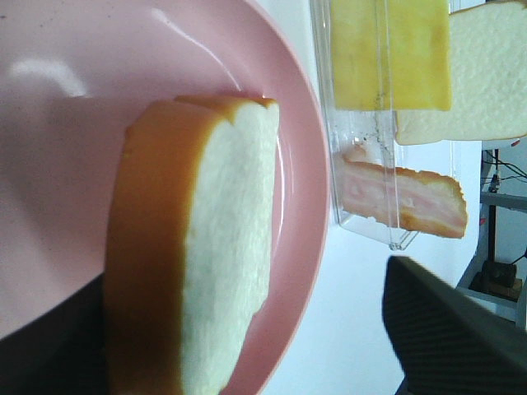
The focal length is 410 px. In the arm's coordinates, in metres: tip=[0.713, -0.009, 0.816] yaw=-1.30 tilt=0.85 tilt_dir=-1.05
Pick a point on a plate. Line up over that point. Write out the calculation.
Plate: at (85, 63)
Going straight down, the gripper lands at: (119, 229)
Gap right in the picture: about -0.012 m
Gap up in the picture: about 0.067 m
Picture right, in the arm's axes = (cos(yaw), sin(yaw)) = (cos(-1.30), sin(-1.30)) = (0.267, -0.964)
Picture up, in the arm's axes = (-sin(yaw), cos(yaw)) = (0.964, 0.267)
Move = gap right * picture right + gap up * picture up = -0.012 * (0.267, -0.964) + 0.067 * (0.964, 0.267) = (0.061, 0.029) m
Goal = tip + move = (0.713, -0.009) + (0.061, 0.029) = (0.774, 0.020) m
Distance to move = sqrt(0.061^2 + 0.029^2) = 0.068 m
Already lined up (within 0.02 m)? 0.068 >= 0.02, so no
